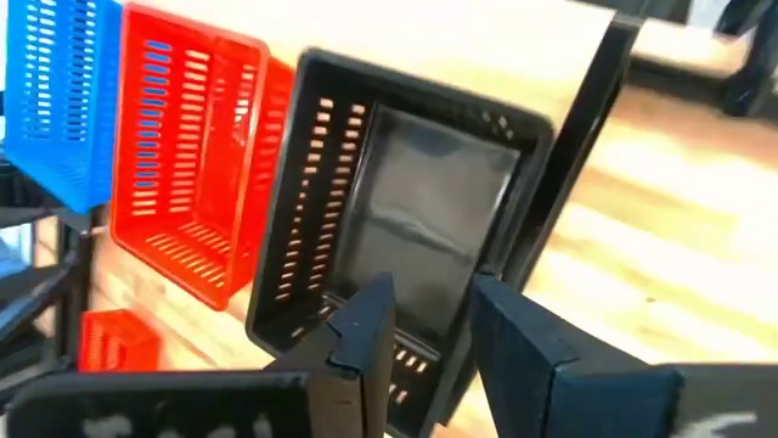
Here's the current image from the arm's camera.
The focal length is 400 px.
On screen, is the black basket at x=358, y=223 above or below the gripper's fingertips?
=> above
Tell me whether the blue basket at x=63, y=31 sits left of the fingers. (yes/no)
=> yes
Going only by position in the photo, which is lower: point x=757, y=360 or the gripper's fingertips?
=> point x=757, y=360
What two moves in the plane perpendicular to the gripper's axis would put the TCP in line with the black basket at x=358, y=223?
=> 3.4 centimeters left, 3.1 centimeters down
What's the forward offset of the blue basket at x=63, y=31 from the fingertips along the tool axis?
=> ~27.3 centimeters
